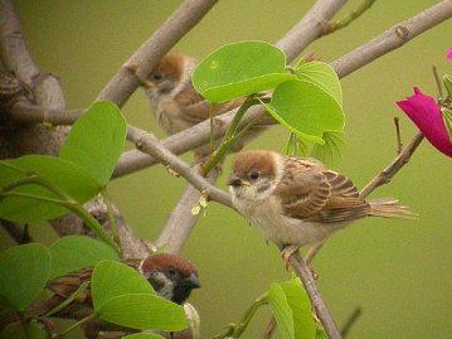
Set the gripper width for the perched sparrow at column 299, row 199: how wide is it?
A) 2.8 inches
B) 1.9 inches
A

